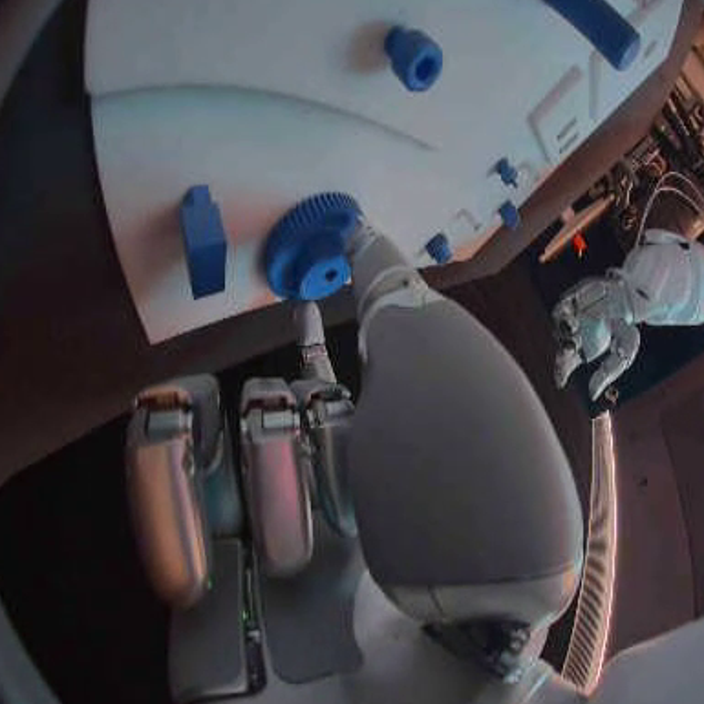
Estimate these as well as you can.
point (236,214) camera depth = 9 cm
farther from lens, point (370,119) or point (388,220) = Point (388,220)
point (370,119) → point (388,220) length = 8 cm
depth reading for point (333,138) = 8 cm
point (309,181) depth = 10 cm
